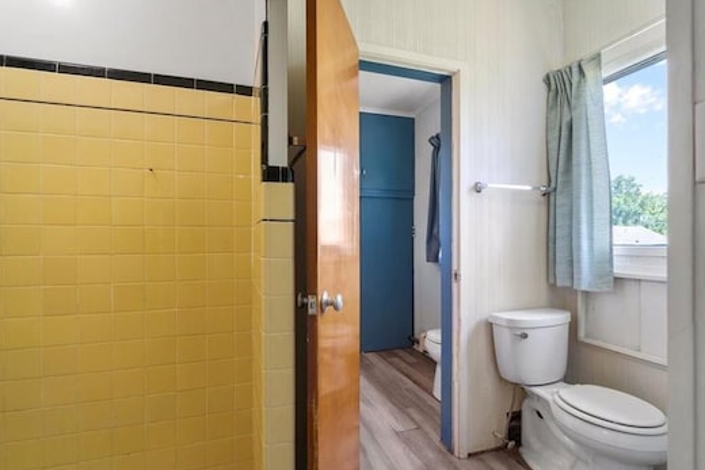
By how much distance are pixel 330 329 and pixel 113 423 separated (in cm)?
94

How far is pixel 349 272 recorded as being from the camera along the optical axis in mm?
1325

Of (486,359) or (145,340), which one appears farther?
(486,359)

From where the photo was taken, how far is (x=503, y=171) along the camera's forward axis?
189 cm

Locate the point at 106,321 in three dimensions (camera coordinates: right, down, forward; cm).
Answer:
(-91, 32, 128)

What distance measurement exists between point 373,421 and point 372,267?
5.06 feet

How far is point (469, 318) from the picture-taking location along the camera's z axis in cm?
180

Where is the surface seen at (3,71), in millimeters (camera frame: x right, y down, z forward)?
(-1186, -555, 1186)

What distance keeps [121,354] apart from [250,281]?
0.53 meters

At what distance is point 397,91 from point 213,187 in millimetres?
2150

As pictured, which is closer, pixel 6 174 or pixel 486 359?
pixel 6 174

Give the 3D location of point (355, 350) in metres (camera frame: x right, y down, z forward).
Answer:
(0.01, 0.46, 1.40)

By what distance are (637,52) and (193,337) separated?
7.54 ft

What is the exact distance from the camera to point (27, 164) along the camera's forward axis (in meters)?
1.20

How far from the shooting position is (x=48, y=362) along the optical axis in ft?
3.99

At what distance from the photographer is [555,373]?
1.75 metres

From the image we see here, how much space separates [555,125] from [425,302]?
1969 millimetres

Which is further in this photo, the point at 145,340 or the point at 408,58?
the point at 408,58

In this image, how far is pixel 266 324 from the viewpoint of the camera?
3.22ft

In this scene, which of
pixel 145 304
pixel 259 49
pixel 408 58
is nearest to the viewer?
pixel 259 49

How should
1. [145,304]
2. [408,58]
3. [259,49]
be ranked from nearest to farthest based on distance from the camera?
[259,49] → [145,304] → [408,58]

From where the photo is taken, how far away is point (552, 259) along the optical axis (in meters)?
1.92

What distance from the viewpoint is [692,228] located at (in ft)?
1.60
